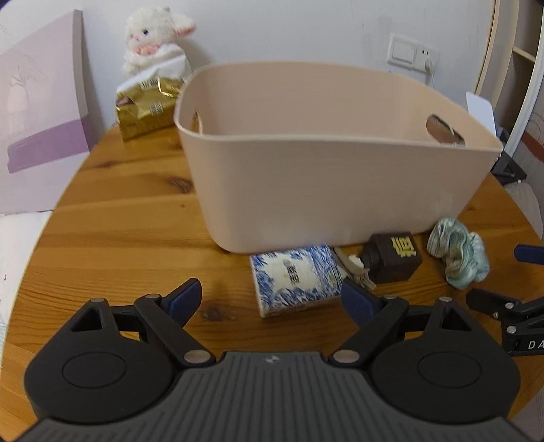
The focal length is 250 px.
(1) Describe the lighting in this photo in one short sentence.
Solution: The scene is brightly and evenly lit.
(2) Who is nearer to the camera, the round wooden table @ column 119, row 218 or the blue-and-white patterned box @ column 294, row 281?
Solution: the blue-and-white patterned box
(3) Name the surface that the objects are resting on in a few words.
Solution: A brown wooden tabletop
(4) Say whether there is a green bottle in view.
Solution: No, there isn't one.
(5) camera to the point @ column 396, row 257 distance pls
I need it in millimetres. A rough figure will do.
Solution: 183 mm
(6) Find the distance between pixel column 323, row 169 and the camera. I need it in millimetres. A rough figure will do.
Solution: 140 mm
